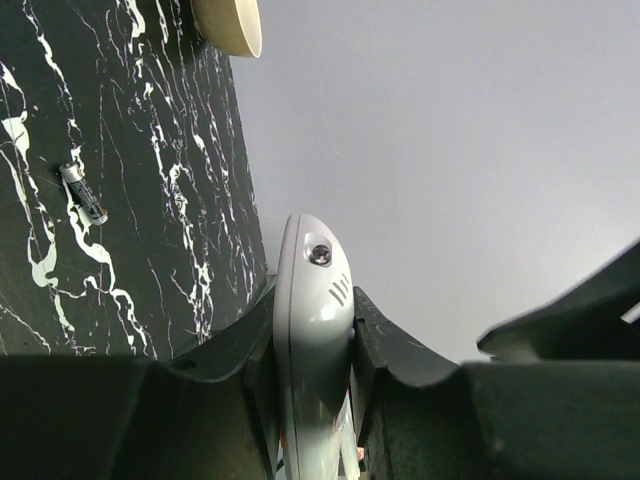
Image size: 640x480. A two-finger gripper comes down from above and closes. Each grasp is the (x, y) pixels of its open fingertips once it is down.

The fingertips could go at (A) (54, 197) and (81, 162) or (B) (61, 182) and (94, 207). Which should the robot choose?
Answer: A

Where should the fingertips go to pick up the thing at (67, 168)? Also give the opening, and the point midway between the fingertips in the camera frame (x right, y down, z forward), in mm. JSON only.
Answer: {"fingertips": [[66, 209], [90, 182]], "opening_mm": 30, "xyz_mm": [-156, -31, 248]}

